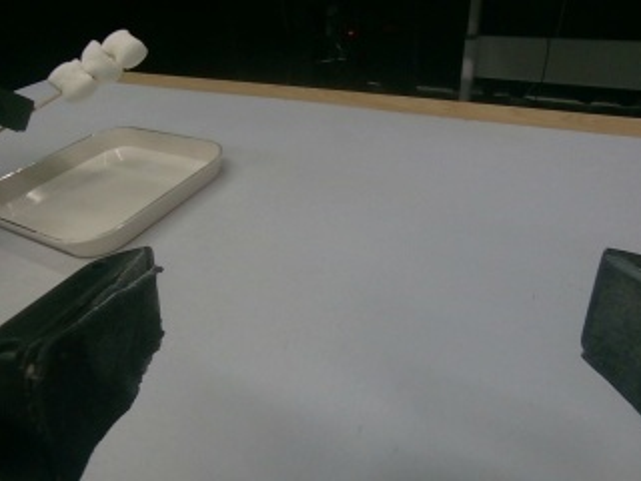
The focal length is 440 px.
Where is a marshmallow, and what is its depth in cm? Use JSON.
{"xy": [125, 47], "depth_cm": 31.1}
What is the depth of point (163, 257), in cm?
28.1
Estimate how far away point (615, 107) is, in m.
1.52
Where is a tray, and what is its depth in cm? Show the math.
Location: (81, 201)
Opposite edges: (18, 232), (211, 140)
Size in pixels = √((211 − 18)² + (232 − 140)²) = 214 px
True size ≈ 15.8 cm
Depth = focal length × true size / size in pixels = 440 × 15.8 / 214 = 32.5 cm
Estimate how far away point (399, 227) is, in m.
0.29
